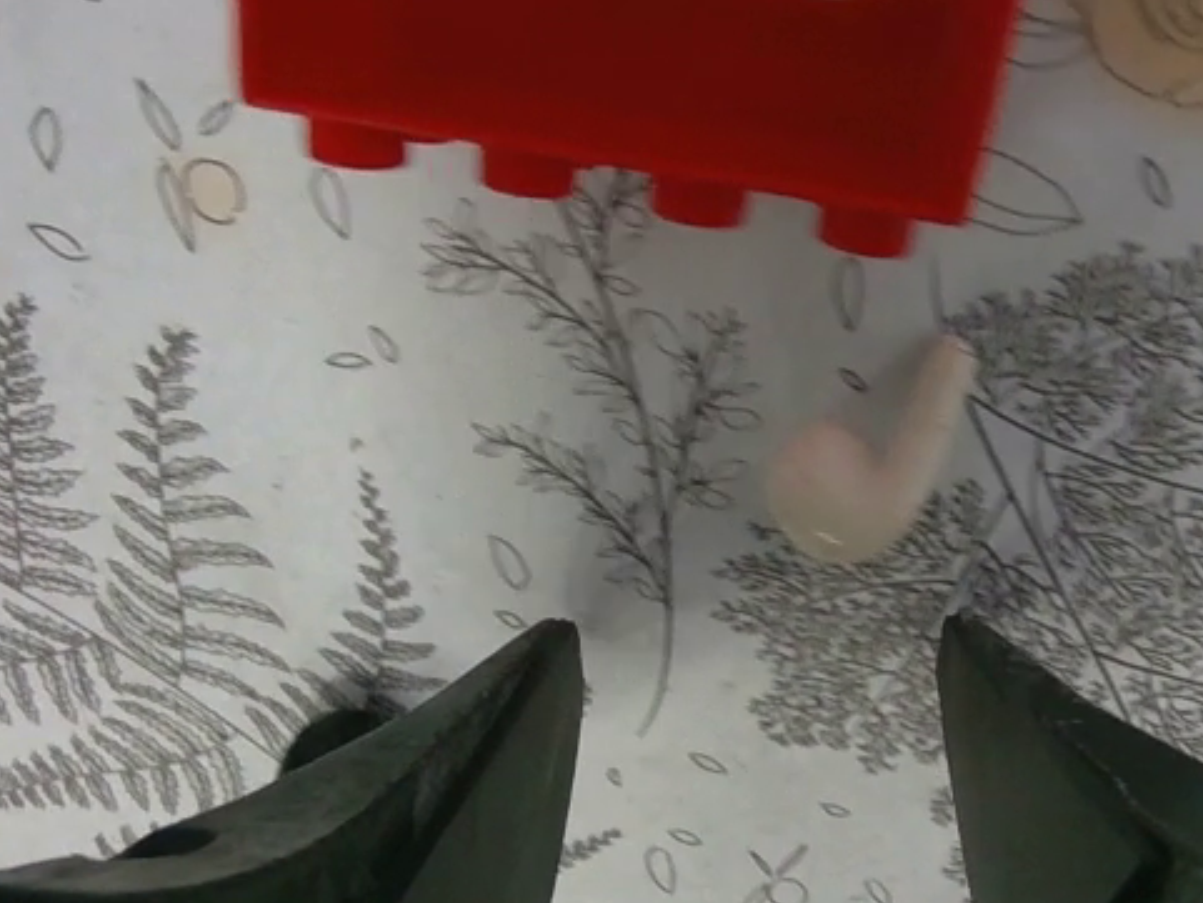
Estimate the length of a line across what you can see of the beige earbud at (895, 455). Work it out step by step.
Actual span ≈ 2.9 cm
Edge pixels: (782, 532), (965, 408)
Span in the image = √((965 − 782)² + (532 − 408)²) = 221 px
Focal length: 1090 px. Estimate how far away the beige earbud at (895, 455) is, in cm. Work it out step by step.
Depth = focal length × actual span ÷ span in the image = 1090 × 2.9 ÷ 221 = 14.3 cm
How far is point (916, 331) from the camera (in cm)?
13.3
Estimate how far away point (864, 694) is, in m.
0.16
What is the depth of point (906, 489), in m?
0.14
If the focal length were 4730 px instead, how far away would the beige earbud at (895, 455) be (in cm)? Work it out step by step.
Depth = focal length × actual span ÷ span in the image = 4730 × 2.9 ÷ 221 = 62.1 cm
